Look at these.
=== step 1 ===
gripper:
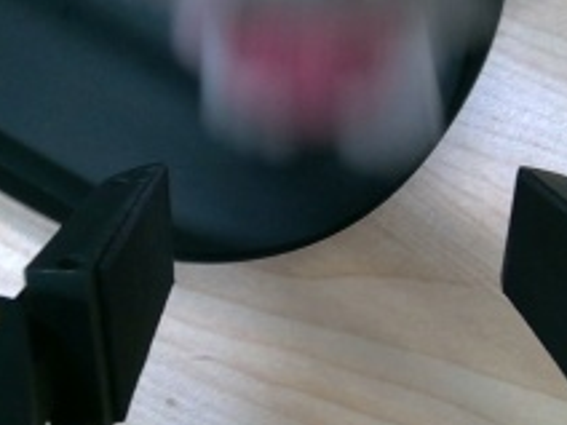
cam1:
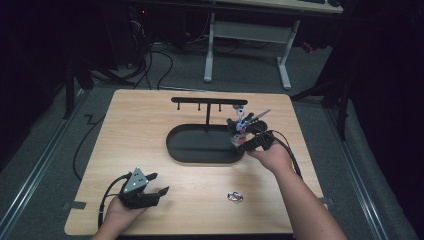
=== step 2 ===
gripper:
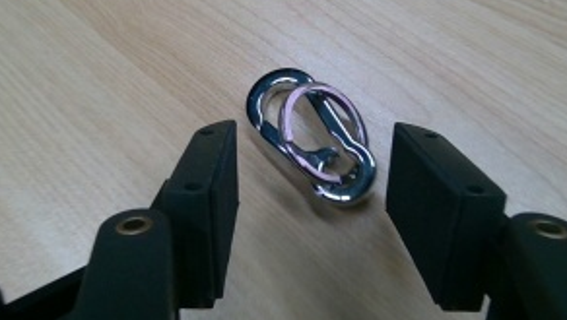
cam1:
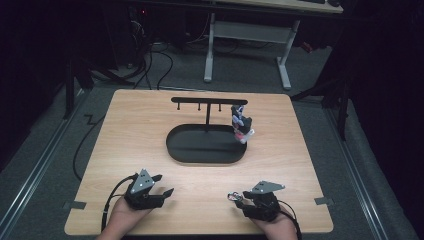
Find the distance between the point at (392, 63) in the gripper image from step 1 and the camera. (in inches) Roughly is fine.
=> Approx. 7 inches
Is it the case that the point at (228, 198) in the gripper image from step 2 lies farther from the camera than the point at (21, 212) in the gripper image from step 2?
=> No
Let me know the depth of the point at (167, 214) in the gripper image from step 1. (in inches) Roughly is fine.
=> Approx. 4 inches
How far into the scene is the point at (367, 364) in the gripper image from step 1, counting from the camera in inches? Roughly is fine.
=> Approx. 7 inches
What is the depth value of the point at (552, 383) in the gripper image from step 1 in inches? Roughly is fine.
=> Approx. 7 inches
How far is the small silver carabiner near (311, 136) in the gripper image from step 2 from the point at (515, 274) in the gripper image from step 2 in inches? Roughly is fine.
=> Approx. 3 inches
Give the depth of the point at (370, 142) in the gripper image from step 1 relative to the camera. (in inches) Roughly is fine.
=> Approx. 7 inches
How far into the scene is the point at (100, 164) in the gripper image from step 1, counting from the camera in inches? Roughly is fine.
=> Approx. 7 inches
